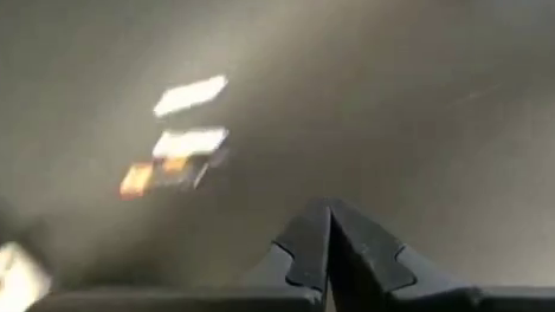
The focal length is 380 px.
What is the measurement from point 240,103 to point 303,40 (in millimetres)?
66

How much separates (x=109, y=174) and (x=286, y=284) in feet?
0.790

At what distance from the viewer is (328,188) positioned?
288mm

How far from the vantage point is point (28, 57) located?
0.853 feet

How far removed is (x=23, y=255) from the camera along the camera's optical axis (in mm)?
253

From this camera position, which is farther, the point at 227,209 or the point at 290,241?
the point at 227,209

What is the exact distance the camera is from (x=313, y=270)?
6.5 cm

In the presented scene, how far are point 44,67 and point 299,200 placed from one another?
0.655 feet

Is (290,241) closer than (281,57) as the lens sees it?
Yes

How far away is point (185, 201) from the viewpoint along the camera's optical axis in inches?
10.88

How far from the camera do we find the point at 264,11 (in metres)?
0.277

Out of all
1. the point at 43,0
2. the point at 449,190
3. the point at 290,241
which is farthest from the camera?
the point at 449,190

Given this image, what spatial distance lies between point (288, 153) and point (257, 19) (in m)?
0.100

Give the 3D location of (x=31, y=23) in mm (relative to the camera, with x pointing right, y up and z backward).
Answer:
(-166, 90, -259)

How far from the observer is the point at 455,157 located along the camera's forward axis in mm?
300

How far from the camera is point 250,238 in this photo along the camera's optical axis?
283mm

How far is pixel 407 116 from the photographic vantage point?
0.293 metres

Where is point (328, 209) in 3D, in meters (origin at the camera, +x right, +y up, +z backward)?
(0.012, -0.013, -0.093)

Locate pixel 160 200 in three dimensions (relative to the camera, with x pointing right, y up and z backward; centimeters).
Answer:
(-8.3, -3.1, -27.4)

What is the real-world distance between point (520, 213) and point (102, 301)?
351 mm

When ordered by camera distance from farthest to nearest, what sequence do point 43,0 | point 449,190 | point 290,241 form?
point 449,190 → point 43,0 → point 290,241

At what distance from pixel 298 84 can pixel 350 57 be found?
0.045 m
